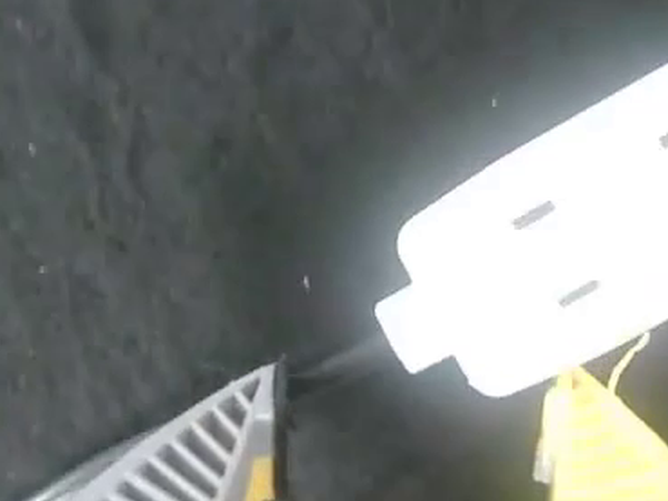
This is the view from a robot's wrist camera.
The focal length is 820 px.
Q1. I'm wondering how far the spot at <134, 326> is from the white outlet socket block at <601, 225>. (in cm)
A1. 7.7 cm.

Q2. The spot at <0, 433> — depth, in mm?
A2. 140 mm.

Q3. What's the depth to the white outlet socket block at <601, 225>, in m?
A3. 0.121 m.

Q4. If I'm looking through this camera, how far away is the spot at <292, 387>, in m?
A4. 0.137 m.

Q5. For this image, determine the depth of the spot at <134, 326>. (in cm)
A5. 13.9 cm.

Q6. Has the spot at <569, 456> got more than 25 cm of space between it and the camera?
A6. No.

